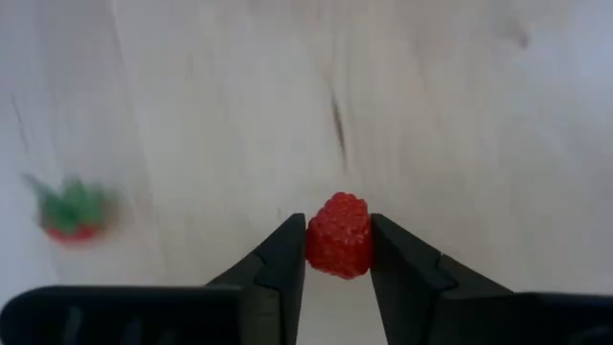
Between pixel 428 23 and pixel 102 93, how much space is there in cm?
16.6

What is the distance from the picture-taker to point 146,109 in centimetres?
15.6

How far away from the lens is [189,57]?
0.16m

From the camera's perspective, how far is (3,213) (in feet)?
0.53

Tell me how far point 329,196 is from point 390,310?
0.06 m

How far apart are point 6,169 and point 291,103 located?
6.18 inches

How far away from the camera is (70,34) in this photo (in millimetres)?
168

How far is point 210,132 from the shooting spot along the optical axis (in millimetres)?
149

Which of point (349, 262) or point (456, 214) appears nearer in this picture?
point (349, 262)

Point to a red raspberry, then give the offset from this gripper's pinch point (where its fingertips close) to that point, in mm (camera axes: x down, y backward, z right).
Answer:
(339, 236), offset (-2, 22, -2)

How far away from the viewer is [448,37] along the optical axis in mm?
138

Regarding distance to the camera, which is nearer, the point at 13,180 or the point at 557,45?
the point at 557,45

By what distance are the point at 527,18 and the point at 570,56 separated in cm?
2.4

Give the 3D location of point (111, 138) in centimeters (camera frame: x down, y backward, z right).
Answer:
(-1.9, -15.7, -10.1)

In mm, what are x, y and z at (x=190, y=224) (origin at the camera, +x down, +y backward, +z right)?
(23, -145, -56)

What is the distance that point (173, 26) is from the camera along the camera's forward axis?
15.9 cm

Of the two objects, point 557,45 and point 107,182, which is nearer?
point 557,45

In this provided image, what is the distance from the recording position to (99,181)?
15.5 cm
